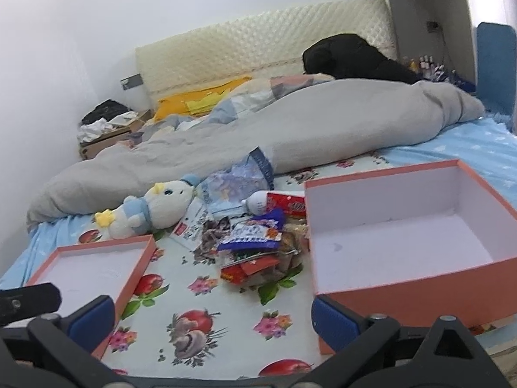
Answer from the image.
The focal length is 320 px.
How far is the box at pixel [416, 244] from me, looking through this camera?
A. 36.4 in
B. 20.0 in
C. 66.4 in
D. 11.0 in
B. 20.0 in

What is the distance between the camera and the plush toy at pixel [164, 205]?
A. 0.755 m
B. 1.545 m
A. 0.755 m

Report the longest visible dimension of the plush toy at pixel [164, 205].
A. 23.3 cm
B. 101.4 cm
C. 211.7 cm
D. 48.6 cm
A. 23.3 cm

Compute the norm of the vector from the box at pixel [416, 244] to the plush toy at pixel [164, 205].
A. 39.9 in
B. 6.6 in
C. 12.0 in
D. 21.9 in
D. 21.9 in

